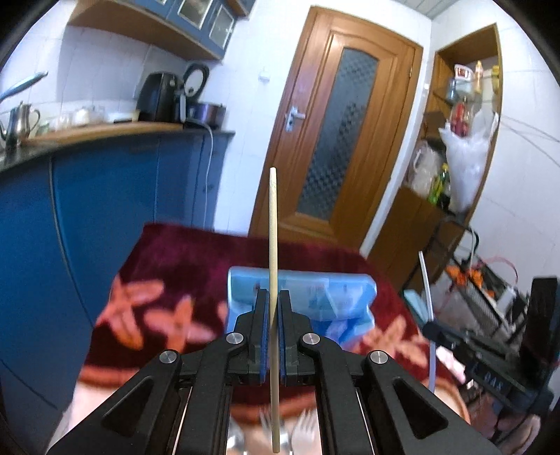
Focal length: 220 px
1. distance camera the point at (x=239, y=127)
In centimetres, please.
133.1cm.
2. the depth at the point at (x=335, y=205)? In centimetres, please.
147.7cm.
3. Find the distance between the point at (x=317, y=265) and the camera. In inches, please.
19.3in.
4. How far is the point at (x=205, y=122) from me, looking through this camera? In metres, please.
1.118m.
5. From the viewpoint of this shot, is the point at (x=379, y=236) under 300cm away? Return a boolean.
True
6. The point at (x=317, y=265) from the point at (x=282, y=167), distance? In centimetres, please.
106.0cm.
